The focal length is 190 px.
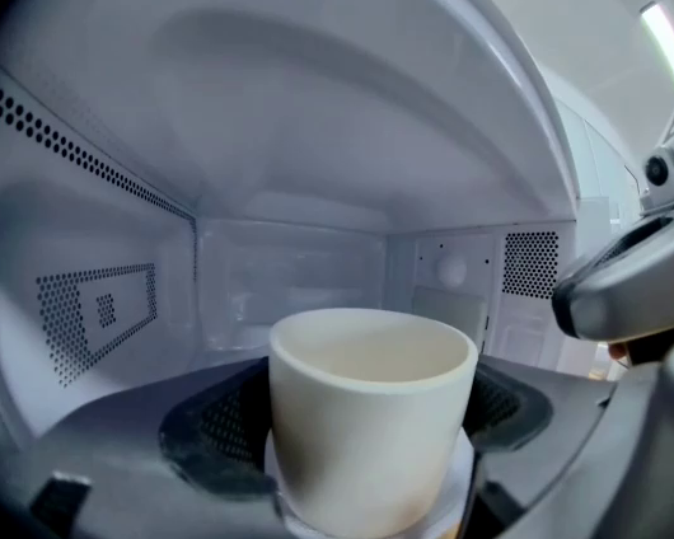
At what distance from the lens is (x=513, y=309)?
0.438 ft

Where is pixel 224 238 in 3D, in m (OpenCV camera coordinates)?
(-0.154, -0.041, 0.246)

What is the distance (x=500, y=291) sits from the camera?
14.6 centimetres

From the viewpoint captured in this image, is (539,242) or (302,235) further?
(302,235)

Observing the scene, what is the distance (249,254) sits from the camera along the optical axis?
0.26 m

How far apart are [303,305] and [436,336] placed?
0.787 feet

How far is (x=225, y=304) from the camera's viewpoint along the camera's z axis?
0.26m

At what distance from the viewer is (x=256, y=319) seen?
276mm

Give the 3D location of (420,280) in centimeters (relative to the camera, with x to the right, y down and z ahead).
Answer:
(11.6, 1.6, 25.2)

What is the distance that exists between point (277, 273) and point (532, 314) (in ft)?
1.00

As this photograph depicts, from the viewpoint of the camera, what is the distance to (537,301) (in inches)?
4.45

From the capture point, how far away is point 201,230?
9.01 inches

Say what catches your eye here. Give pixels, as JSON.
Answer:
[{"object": "glass turntable", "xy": [340, 532]}, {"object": "cream cup", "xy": [371, 411]}]

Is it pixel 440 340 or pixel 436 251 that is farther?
pixel 436 251

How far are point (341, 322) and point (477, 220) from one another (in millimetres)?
162

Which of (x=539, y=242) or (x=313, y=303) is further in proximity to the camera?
(x=313, y=303)

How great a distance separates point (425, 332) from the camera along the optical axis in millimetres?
90

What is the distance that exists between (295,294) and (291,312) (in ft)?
0.10
